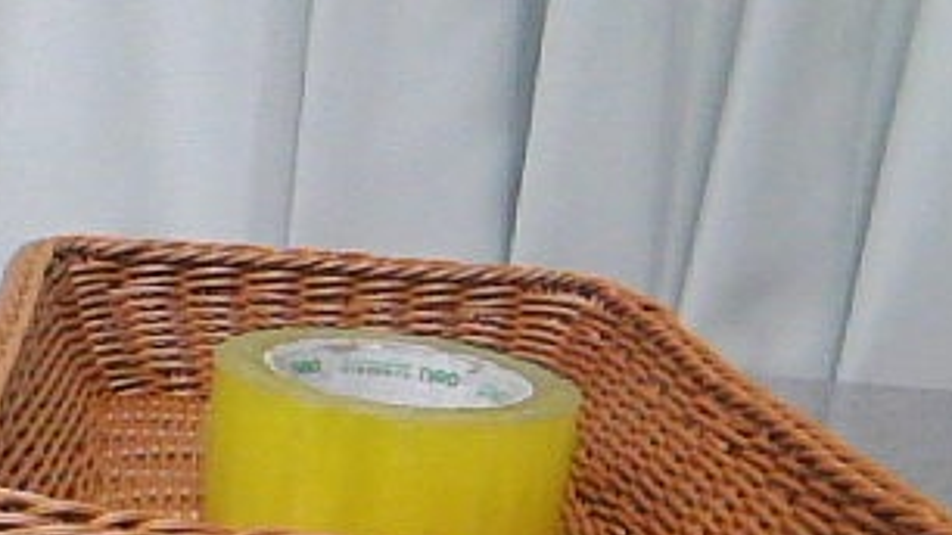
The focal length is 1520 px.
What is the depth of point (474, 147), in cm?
76.3
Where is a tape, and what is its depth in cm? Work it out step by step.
Location: (393, 437)
Edges: (207, 423), (573, 451)
Size in the image = sqrt((573 - 207)**2 + (451 - 423)**2) = 367 px
Actual size ~ 10.6 cm
Distance = focal length * actual size / size in the image = 1520 * 10.6 / 367 = 43.9 cm
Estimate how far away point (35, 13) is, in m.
0.723
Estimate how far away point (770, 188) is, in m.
0.791
